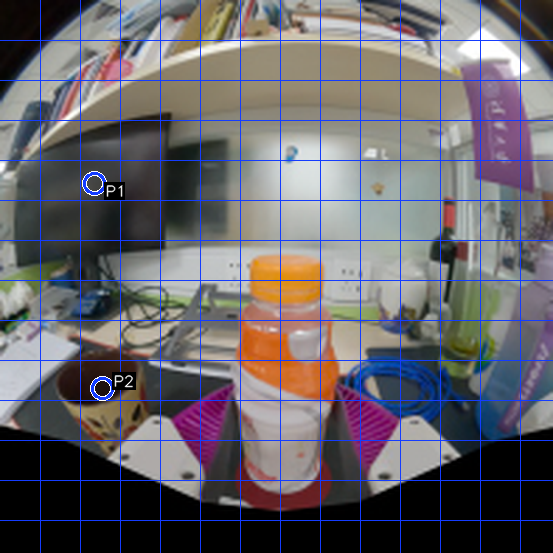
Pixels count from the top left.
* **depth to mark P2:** 181 mm
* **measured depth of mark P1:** 425 mm
